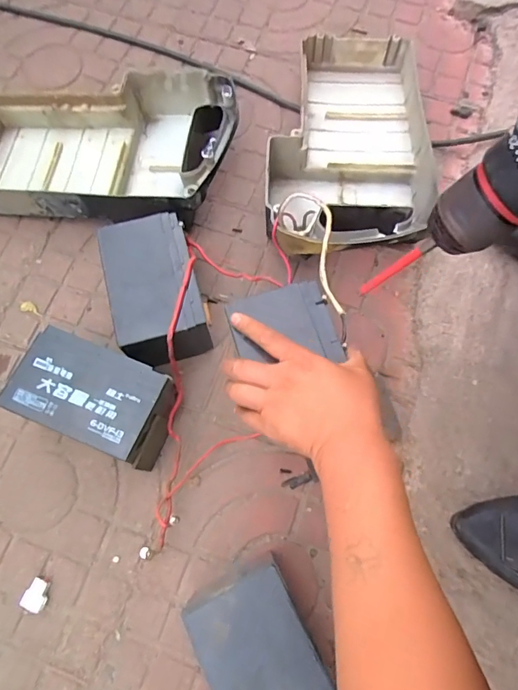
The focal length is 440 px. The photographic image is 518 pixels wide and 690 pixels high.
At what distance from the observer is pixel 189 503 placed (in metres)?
0.513

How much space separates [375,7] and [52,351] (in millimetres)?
797

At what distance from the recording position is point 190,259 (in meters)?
0.498

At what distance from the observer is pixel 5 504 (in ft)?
1.689

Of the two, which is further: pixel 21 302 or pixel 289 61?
pixel 289 61

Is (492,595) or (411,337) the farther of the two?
(411,337)

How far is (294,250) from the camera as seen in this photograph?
53.7 centimetres

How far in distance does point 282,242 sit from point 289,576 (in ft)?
1.252

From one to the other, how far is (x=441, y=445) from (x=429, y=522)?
87mm

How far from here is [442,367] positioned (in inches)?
21.48

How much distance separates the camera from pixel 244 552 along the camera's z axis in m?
0.497

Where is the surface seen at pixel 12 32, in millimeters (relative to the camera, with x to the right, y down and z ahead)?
(-421, -536, 751)

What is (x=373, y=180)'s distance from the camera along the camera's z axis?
0.641m

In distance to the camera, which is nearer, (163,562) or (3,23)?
(163,562)

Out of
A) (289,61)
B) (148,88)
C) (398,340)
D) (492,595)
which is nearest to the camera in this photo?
(492,595)

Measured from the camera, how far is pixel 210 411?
54.8cm

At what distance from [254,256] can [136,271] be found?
0.589ft

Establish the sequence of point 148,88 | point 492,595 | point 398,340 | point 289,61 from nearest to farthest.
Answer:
point 492,595
point 398,340
point 148,88
point 289,61

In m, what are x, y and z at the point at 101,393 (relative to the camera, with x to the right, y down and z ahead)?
(-0.162, 0.050, 0.452)

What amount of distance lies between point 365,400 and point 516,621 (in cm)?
29.8

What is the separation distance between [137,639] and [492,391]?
48.7 cm

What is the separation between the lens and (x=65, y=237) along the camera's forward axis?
0.617 m

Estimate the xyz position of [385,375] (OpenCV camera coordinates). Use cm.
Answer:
(16.1, 3.9, 55.9)
